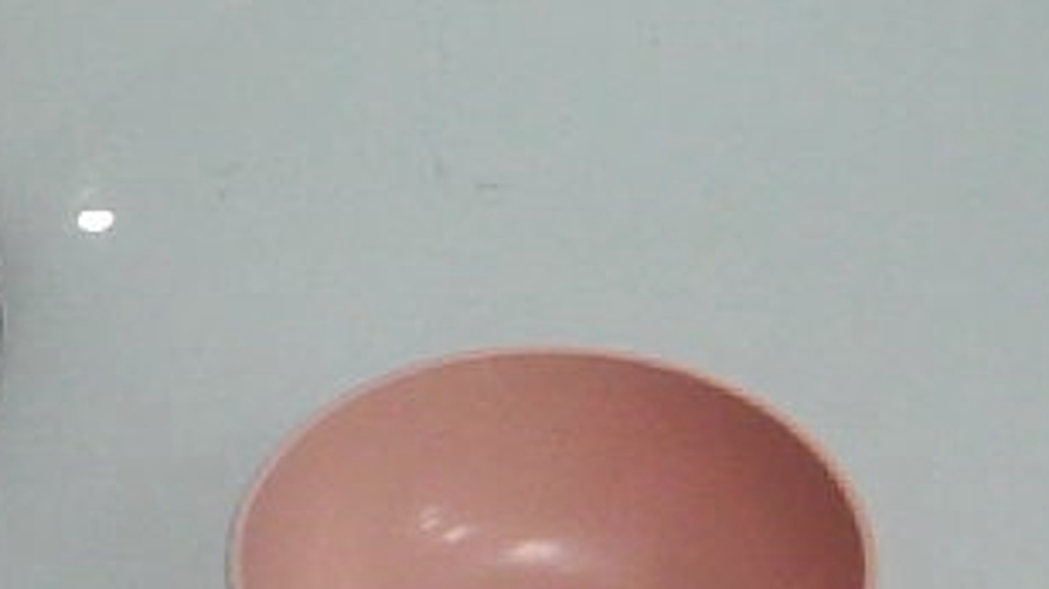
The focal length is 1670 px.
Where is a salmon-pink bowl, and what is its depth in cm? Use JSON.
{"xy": [526, 512], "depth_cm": 40.8}
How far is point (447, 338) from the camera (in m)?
0.509
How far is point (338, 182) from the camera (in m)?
0.584
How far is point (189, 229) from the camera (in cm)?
55.7
